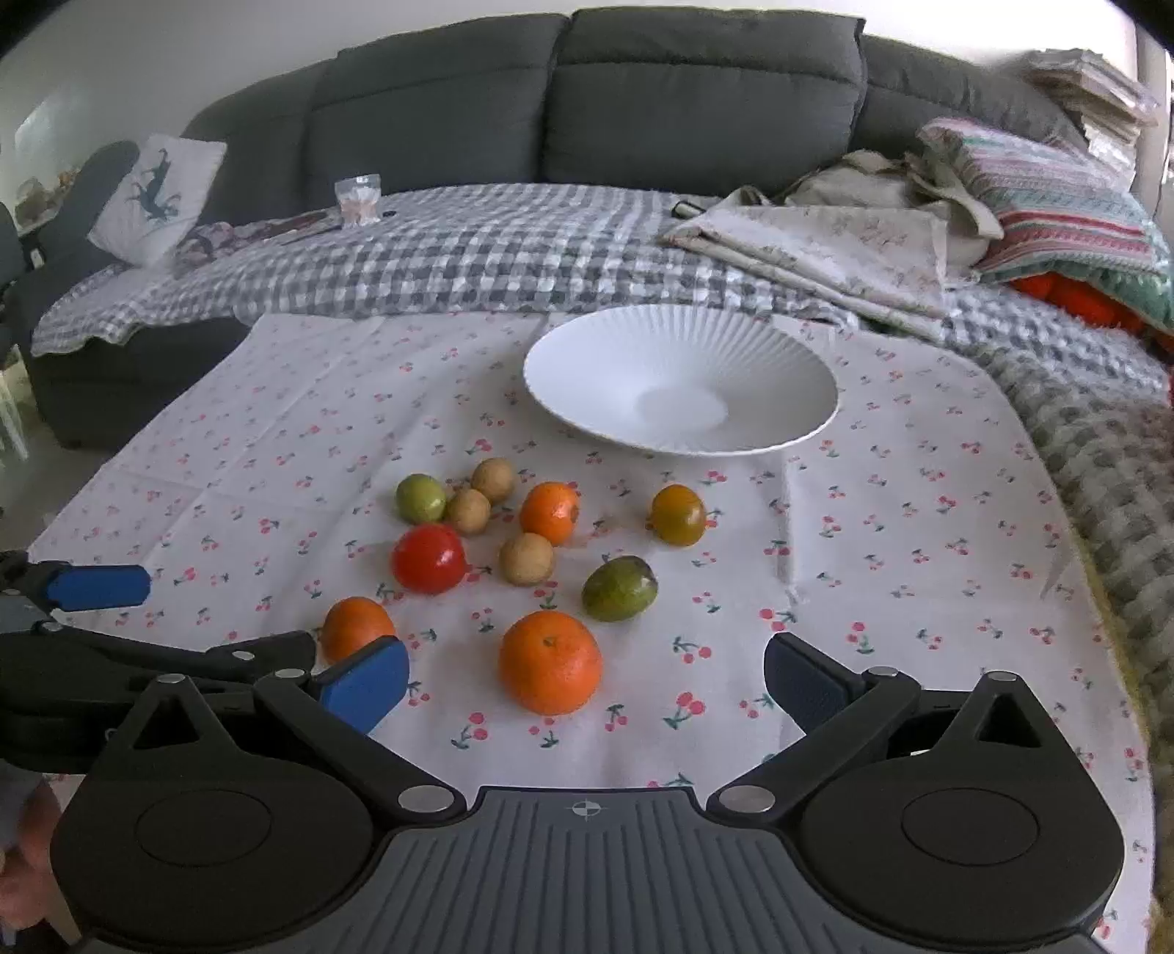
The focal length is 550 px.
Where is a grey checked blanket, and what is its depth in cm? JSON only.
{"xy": [389, 263], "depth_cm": 54.0}
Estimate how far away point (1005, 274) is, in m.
0.479
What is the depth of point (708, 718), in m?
0.206
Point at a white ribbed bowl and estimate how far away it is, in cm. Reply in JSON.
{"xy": [666, 379], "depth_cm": 40.2}
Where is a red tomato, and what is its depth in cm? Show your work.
Pixel: (430, 564)
Opposite edges: (416, 526), (438, 593)
Size in the image = sqrt((438 - 416)**2 + (593 - 526)**2) = 71 px
Physical size ~ 3.4 cm
Depth = focal length * physical size / size in the image = 550 * 3.4 / 71 = 26.3 cm
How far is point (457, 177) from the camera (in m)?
0.906
